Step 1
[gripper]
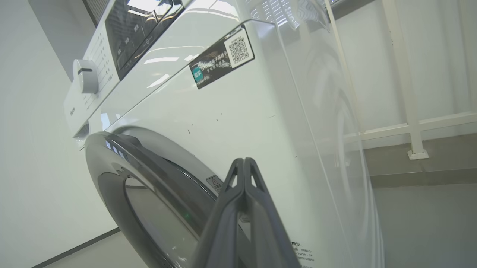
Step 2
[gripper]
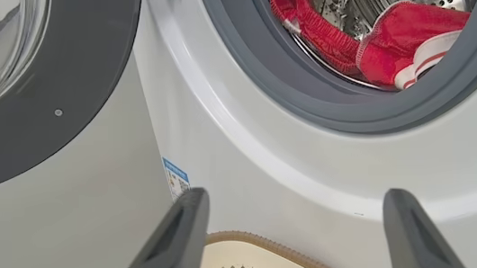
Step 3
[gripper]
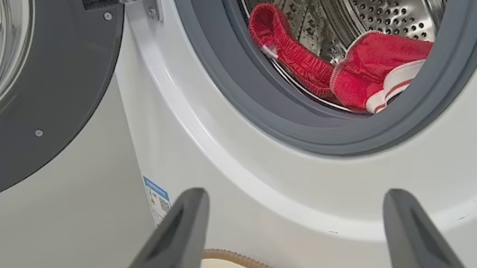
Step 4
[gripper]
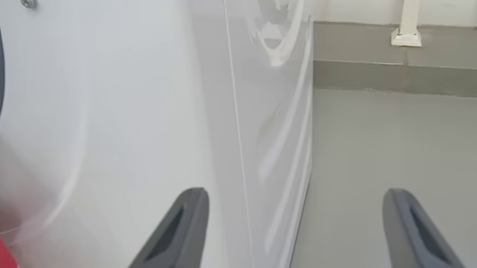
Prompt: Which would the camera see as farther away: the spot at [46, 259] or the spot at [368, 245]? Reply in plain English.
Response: The spot at [368, 245] is further.

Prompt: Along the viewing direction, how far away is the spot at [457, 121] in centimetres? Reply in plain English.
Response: Somewhere near 79.3 cm.

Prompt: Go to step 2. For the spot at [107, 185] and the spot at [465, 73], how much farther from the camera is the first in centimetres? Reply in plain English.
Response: Approximately 53.8 cm.

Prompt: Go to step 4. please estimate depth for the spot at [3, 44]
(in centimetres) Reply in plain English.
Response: Estimated at 26.7 cm.

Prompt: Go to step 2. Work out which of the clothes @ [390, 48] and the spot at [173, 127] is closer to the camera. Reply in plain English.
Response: The clothes @ [390, 48], by the look of it.

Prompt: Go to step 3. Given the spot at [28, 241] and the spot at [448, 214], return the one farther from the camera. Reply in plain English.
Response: The spot at [28, 241] is the farther one.

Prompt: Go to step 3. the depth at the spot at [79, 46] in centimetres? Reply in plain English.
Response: Estimated at 45.7 cm.

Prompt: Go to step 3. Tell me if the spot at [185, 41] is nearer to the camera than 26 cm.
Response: no

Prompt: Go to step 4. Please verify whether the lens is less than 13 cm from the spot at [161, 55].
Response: no

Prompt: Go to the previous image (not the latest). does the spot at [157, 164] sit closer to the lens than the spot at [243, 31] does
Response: no

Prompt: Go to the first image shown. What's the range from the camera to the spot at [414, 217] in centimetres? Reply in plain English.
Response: 55.4 cm or so.

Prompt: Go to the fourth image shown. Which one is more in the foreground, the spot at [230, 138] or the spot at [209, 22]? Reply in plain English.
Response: The spot at [209, 22].

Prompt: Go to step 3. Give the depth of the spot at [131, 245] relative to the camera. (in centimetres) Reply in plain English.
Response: 70.6 cm from the camera.

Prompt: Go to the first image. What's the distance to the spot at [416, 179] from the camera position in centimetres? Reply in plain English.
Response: Estimated at 63.7 cm.

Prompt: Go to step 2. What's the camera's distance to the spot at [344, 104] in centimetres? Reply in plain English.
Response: Somewhere near 36.1 cm.

